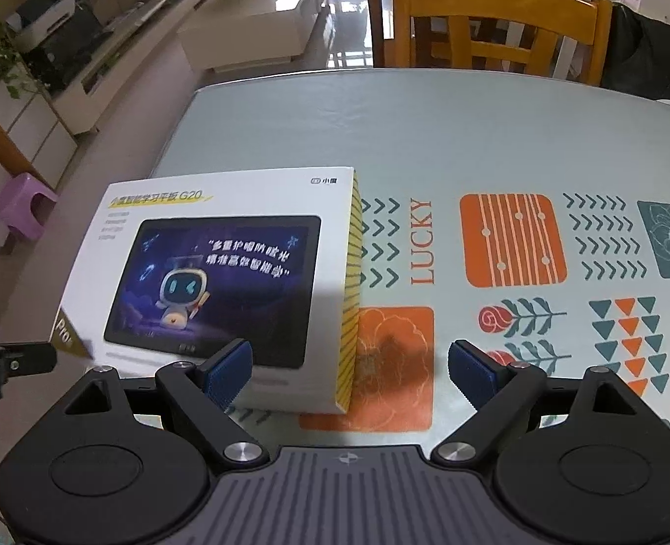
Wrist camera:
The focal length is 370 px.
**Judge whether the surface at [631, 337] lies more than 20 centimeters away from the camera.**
yes

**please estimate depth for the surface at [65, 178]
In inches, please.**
66.9 inches

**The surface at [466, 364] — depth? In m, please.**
0.111 meters

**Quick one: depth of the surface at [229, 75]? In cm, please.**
185.7 centimeters

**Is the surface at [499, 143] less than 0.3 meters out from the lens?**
no

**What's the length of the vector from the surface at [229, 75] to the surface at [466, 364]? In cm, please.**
220.7 centimeters

